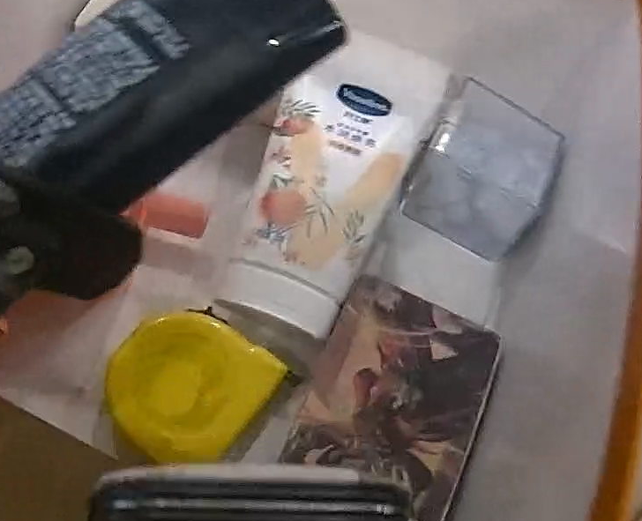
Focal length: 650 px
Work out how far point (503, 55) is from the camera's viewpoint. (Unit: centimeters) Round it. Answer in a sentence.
The camera is separated from point (503, 55) by 28 cm.
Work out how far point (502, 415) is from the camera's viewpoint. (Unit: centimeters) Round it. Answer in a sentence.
The camera is separated from point (502, 415) by 21 cm.
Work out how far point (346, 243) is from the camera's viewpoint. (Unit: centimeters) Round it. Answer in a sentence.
The camera is separated from point (346, 243) by 23 cm.
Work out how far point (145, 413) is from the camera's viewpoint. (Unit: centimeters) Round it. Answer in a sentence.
The camera is separated from point (145, 413) by 20 cm.
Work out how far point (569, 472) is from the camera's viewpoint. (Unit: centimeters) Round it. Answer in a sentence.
The camera is separated from point (569, 472) by 14 cm.
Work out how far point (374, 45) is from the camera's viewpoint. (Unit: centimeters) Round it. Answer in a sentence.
The camera is separated from point (374, 45) by 29 cm.
